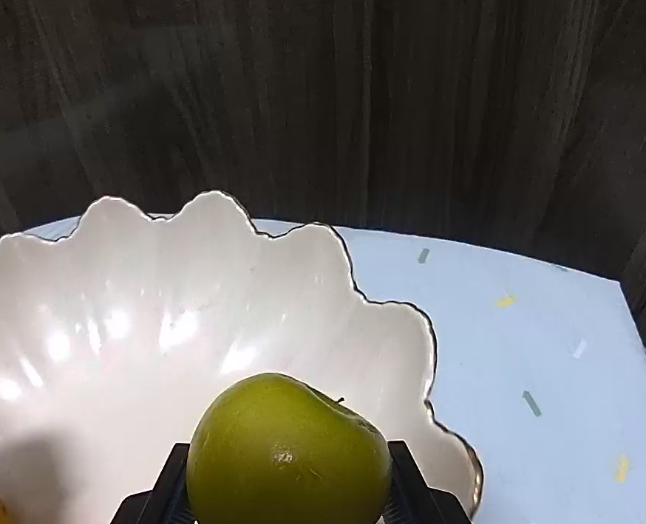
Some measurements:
The estimated depth of the green apple at (287,473) from the camera is 8.0 cm.
The estimated depth of pixel (385,223) from the camera is 61.8 cm.
The estimated depth of pixel (392,373) from the camera is 17.2 cm.
The estimated depth of pixel (268,319) from the camera is 21.8 cm.
The estimated depth of pixel (428,192) from the camera is 50.0 cm.
The estimated depth of pixel (209,145) from the camera is 47.0 cm.
Pixel (76,514) is at a depth of 16.6 cm.
